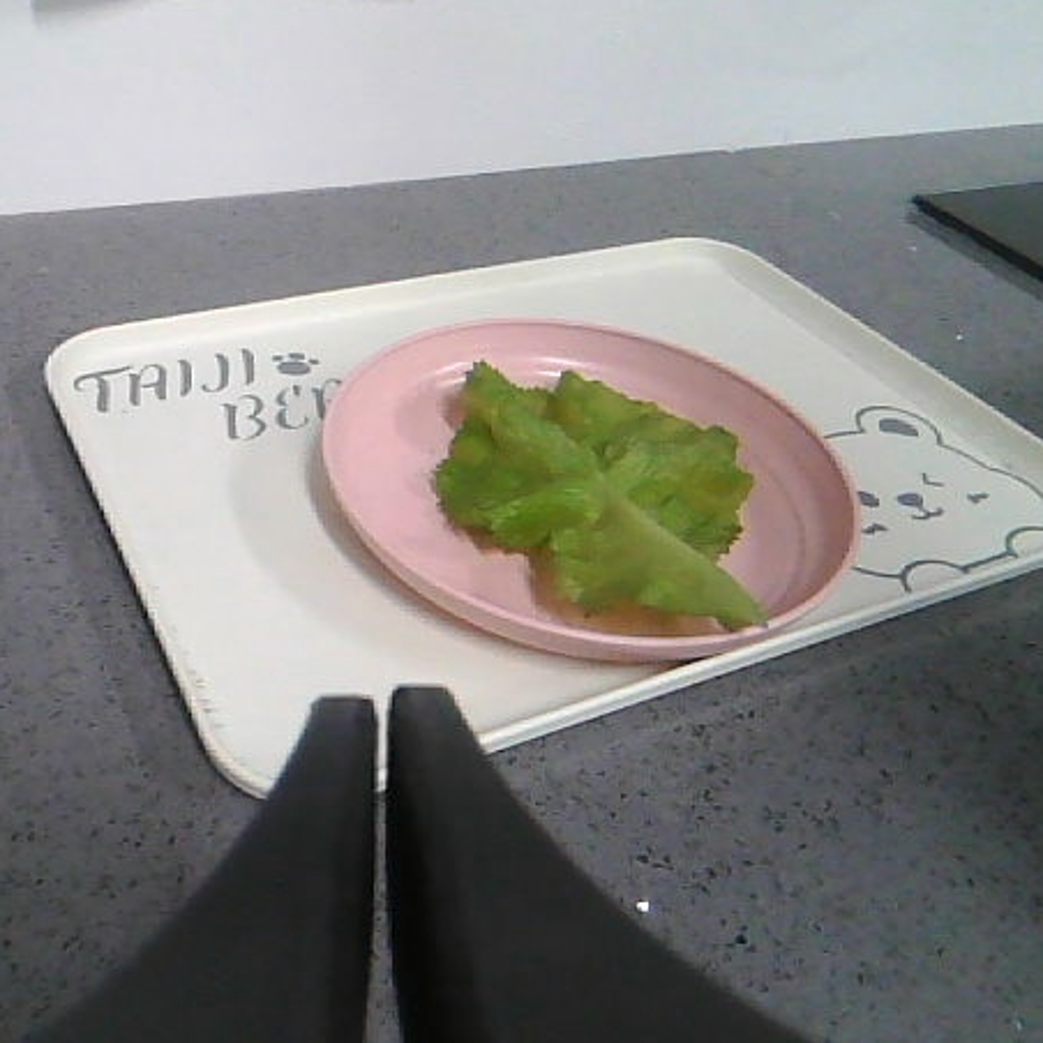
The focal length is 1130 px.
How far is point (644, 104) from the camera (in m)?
0.742
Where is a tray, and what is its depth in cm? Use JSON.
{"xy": [192, 414], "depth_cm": 48.2}
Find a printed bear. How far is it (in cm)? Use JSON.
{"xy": [944, 515], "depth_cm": 46.1}
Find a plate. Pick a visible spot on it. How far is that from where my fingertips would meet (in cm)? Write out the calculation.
Where the fingertips would meet: at (379, 757), depth ≈ 12.0 cm
Plate: at (391, 423), depth ≈ 46.3 cm
Ahead = object depth - fingertip depth = 46.3 - 12.0 = 34.3 cm
Right of the fingertips ≈ 0.6 cm
Down from the fingertips ≈ -5.1 cm
Straight-line distance = sqrt(ahead^2 + right^2 + down^2) = sqrt(34.3^2 + 0.6^2 + (-5.1)^2) = 34.7 cm
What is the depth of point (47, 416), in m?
0.479
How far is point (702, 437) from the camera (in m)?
0.461
